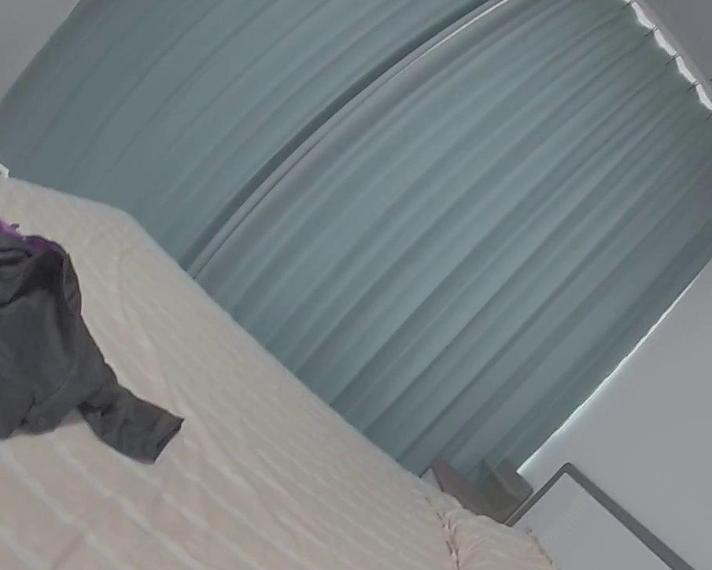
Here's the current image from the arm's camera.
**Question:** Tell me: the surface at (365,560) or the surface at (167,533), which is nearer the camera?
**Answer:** surface at (167,533)

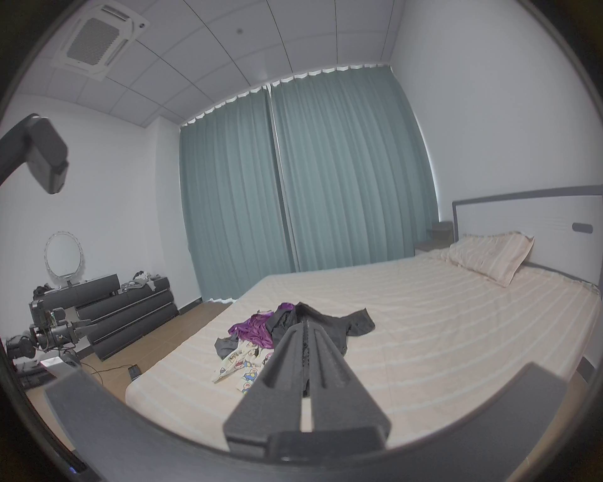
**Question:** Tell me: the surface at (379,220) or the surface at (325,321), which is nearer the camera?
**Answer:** surface at (325,321)

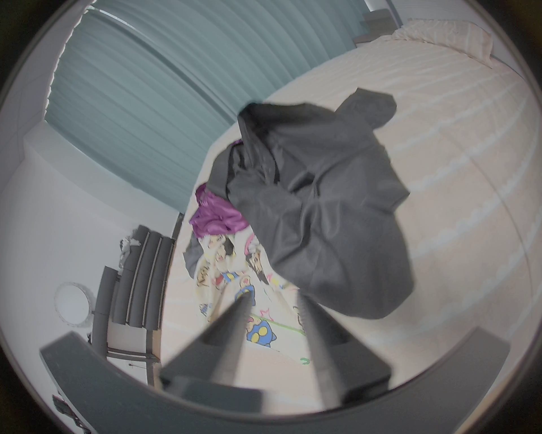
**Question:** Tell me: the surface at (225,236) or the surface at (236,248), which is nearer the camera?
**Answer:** surface at (236,248)

